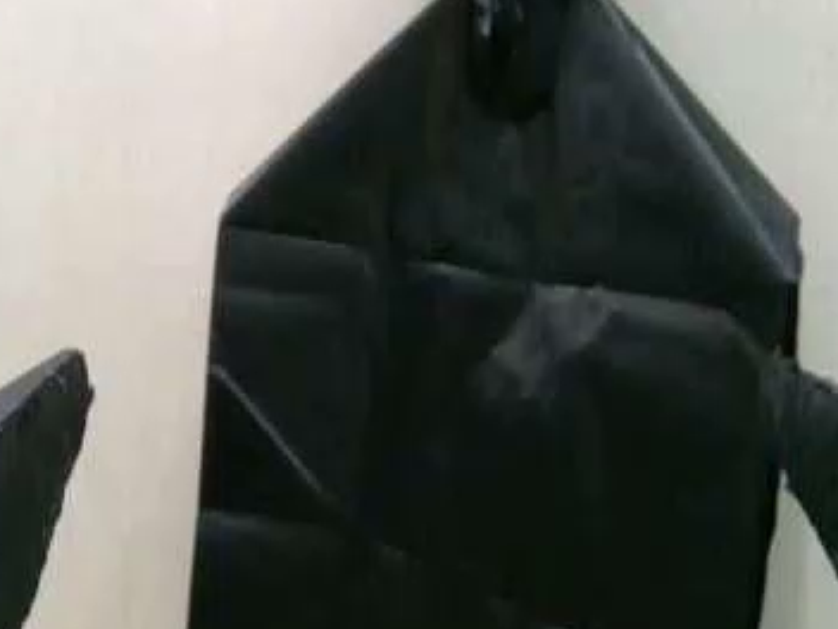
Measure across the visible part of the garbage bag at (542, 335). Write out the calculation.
True size ≈ 26.6 cm
Edge pixels: (215, 308), (756, 353)
Size in pixels = √((756 - 215)² + (353 - 308)²) = 543 px
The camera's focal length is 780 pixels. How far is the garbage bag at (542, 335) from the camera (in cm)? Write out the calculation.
Depth = focal length · true size / size in pixels = 780 · 26.6 / 543 = 38.2 cm
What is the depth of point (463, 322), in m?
0.401
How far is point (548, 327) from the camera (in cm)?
36.9
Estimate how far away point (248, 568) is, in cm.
43.9
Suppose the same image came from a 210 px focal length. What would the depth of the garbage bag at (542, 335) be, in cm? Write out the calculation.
Depth = focal length · true size / size in pixels = 210 · 26.6 / 543 = 10.3 cm
